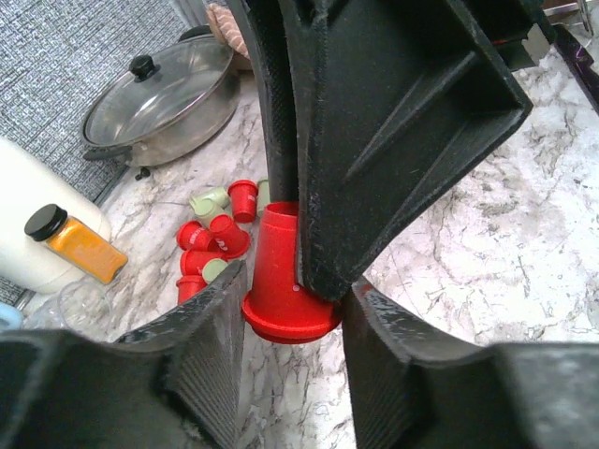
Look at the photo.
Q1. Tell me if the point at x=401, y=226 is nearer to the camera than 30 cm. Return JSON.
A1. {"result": true}

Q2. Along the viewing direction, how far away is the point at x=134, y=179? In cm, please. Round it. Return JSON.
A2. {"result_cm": 58}

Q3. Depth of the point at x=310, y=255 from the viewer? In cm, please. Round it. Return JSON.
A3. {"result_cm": 11}

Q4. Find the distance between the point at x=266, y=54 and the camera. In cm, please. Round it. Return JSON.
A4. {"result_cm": 12}

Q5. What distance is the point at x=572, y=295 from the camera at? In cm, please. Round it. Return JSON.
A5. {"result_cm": 26}

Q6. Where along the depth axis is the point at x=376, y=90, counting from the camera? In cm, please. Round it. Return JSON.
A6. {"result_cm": 10}

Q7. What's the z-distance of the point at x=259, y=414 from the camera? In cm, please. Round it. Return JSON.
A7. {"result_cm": 29}

